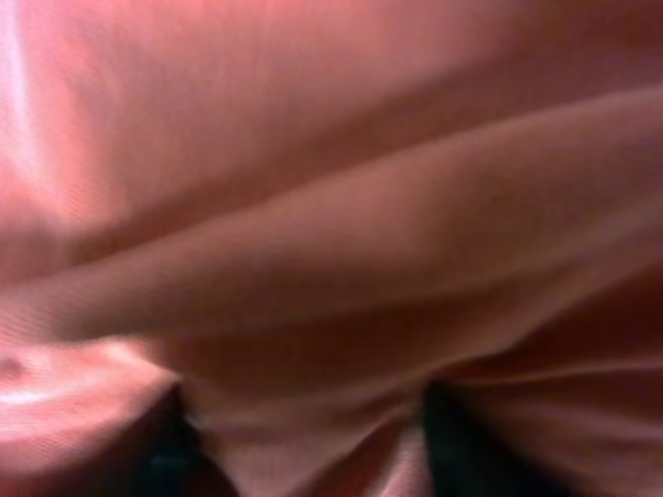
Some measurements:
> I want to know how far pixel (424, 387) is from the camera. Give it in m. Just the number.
0.094
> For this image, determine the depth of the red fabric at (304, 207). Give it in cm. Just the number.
9.6
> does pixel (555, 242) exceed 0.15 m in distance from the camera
No
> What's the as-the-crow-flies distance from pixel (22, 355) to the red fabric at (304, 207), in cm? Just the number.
8.3
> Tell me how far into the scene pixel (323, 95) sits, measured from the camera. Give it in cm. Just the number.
9.0
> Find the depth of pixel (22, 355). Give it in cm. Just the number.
11.0
